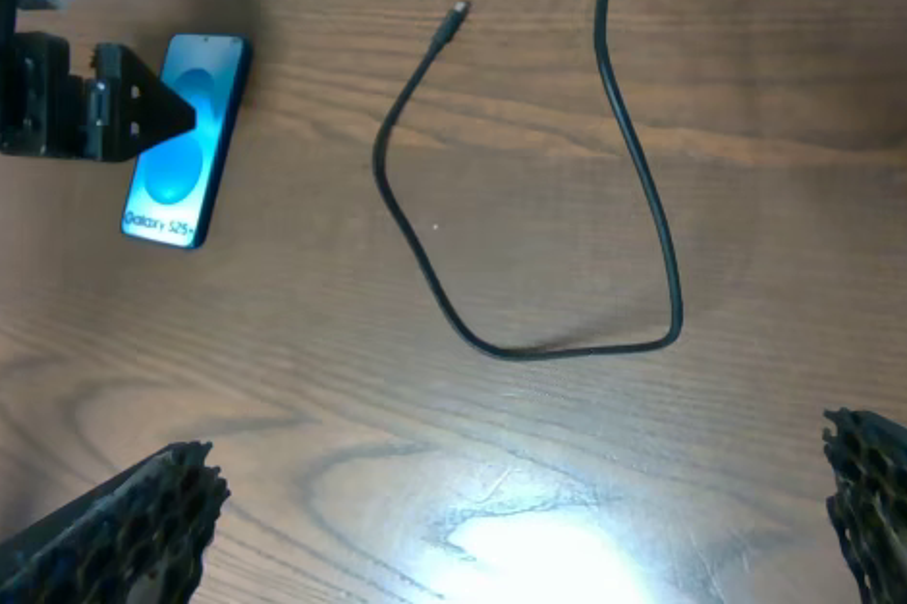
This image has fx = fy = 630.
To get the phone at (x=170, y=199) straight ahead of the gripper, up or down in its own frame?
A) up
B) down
B
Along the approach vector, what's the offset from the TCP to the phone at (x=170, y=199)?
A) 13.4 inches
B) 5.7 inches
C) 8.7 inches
A
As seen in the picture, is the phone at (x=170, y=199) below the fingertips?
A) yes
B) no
B
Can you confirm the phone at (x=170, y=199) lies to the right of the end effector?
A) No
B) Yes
A
